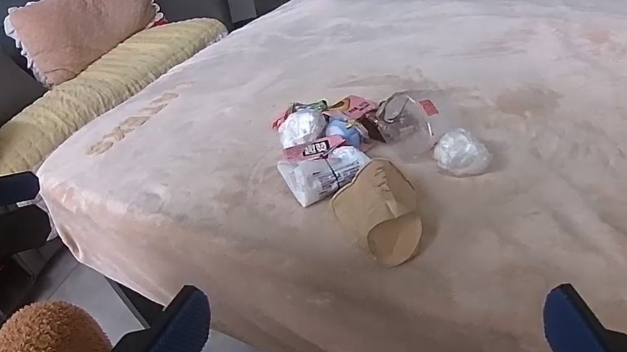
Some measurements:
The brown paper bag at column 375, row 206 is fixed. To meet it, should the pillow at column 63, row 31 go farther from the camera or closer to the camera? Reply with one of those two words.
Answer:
closer
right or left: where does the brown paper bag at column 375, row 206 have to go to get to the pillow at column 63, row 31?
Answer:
left
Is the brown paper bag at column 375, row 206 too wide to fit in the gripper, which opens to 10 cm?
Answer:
no
